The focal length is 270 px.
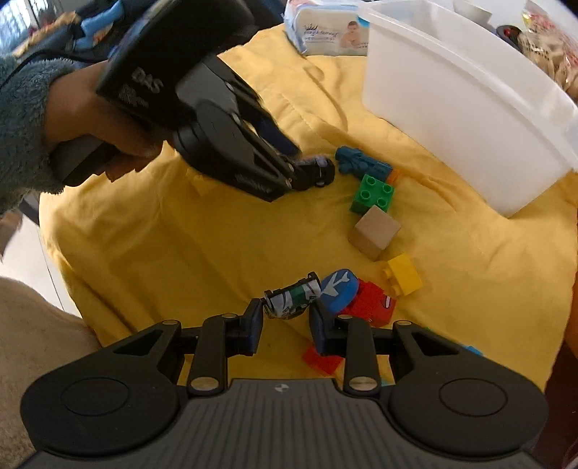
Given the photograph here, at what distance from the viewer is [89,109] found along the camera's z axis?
100 millimetres

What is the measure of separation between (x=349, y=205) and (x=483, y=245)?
0.485 feet

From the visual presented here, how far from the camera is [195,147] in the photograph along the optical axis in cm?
11.9

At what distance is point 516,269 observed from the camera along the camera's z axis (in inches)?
8.11

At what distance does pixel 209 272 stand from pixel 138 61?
16.7 cm

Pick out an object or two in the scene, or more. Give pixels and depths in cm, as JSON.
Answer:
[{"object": "blue airplane disc", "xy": [340, 289], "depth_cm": 18.3}, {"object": "yellow brick", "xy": [403, 274], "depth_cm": 20.1}]

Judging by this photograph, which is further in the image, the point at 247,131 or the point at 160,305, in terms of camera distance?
the point at 160,305

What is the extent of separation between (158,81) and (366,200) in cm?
18.2

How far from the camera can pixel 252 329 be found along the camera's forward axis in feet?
0.330

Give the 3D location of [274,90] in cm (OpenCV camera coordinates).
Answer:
(-1.7, -19.5, 30.4)

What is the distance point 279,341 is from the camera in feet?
0.634

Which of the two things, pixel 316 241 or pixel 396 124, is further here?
pixel 396 124

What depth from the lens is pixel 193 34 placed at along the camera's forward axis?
0.080 metres

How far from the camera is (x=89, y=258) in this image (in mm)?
207

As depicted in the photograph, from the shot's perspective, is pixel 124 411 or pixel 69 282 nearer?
pixel 124 411

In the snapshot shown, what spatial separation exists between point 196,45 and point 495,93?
229 millimetres

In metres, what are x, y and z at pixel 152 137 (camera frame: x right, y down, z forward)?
(-0.079, -0.062, 0.135)

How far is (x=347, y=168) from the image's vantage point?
0.808 ft
